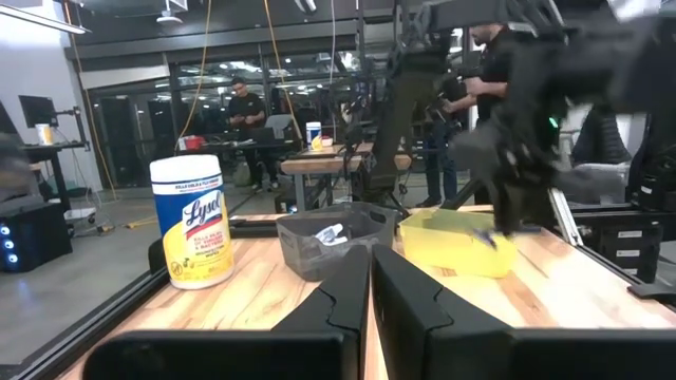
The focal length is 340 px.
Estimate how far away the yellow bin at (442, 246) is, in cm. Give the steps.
Real size ≈ 18.5 cm
Edges: (401, 237), (517, 249)
Size in the image = sqrt((517 - 401)^2 + (249 - 237)^2) = 117 px
Depth = focal length * real size / size in the image = 340 * 18.5 / 117 = 53.8 cm
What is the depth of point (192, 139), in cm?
437.0
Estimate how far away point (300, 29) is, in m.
4.653
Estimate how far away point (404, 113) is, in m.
0.614
